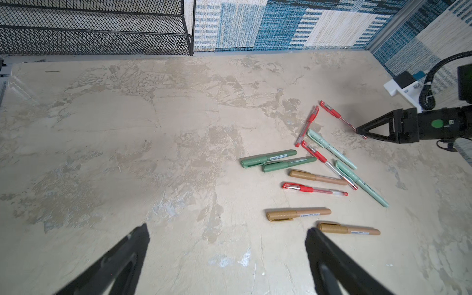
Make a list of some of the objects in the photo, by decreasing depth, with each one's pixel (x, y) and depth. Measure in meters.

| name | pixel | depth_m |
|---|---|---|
| light green pen | [313, 135] | 0.407 |
| light green pen | [345, 170] | 0.380 |
| brown pen | [299, 174] | 0.348 |
| dark green pen | [269, 167] | 0.340 |
| dark green pen | [253, 161] | 0.338 |
| brown pen | [333, 228] | 0.312 |
| brown pen | [283, 215] | 0.302 |

